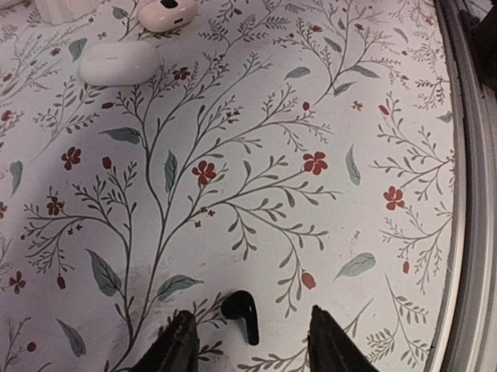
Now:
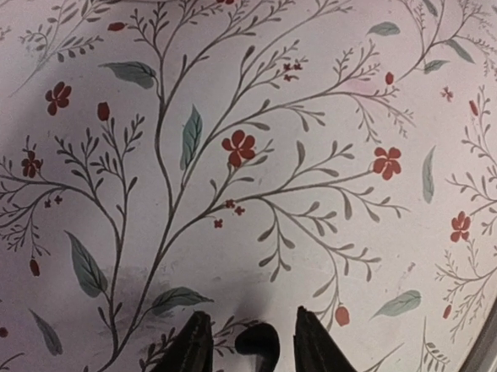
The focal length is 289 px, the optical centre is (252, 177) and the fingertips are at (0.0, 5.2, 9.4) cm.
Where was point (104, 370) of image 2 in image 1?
[123, 361]
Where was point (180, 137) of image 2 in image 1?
[163, 171]
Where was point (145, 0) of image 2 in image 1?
[125, 84]
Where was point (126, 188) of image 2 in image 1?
[129, 211]
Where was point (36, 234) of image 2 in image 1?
[62, 255]
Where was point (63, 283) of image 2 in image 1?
[86, 289]
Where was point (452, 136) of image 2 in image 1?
[368, 134]
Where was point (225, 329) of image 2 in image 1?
[216, 303]
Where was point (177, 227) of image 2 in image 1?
[168, 231]
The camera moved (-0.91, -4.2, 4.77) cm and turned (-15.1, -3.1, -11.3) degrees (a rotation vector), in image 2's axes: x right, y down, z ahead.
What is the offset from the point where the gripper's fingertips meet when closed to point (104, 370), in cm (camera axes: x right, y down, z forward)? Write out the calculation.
Same point in image 1: (123, 361)
Lens distortion: too large to triangulate
Depth by eye: about 10.4 cm
Right of the camera: about -7.1 cm
Down from the camera: about 9.3 cm
Offset = (right, down, depth) - fingertips = (-7.1, 9.3, 10.4) - (0.0, 5.2, 9.4) = (-7.1, 4.1, 1.0) cm
If I closed now, would that point be between the fingertips? no
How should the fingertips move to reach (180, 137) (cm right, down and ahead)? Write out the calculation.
Same point in image 1: (163, 171)
Lens distortion: small
With the camera's turn undone = (163, 171) rotated by (15.1, 3.1, 11.3) degrees = (187, 77)
Parallax in y = 77 - 137 = -60 px
Pixels from centre = 77 - 177 = -100 px
Depth = (focal length * move down - pixels from centre * move ahead) / parallax = (289 * (-4.2) - (-100) * 4.77) / (-60) = (-1213.8 - (-477)) / (-60) = -736.8 / (-60) = 12.3 cm
Right of the camera = (x - centre x) * depth / focal length = (180 - 252) * 12.3 / 289 = -3.1 cm
Down from the camera = (y - centre y) * depth / focal length = (137 - 177) * 12.3 / 289 = -1.7 cm
Offset = (right, down, depth) - fingertips = (-3.1, -1.7, 12.3) - (0.0, 5.2, 9.4) = (-3.1, -6.9, 2.9) cm
If I closed now, would that point be between the fingertips? no
